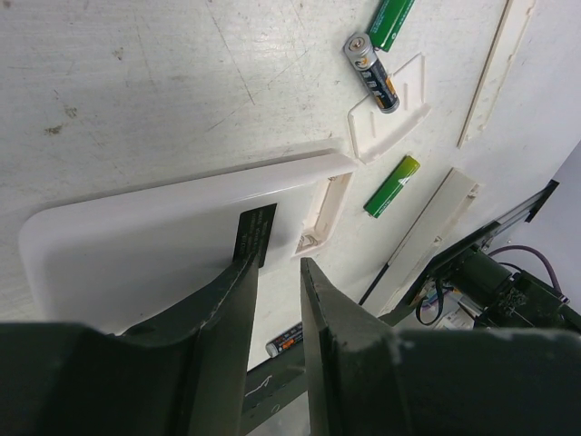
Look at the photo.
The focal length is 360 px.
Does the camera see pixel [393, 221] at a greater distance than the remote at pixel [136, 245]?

Yes.

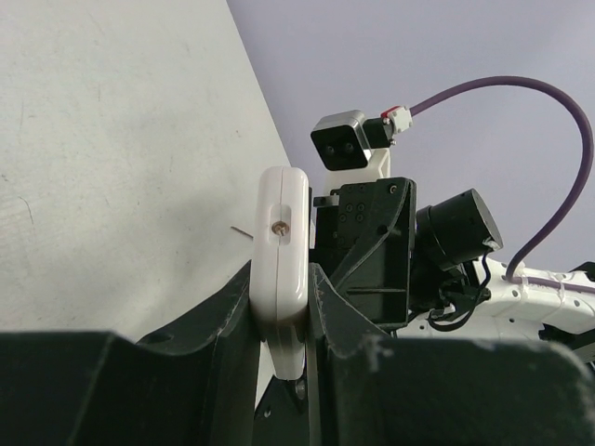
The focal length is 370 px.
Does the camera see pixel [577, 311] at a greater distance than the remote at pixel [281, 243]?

Yes.

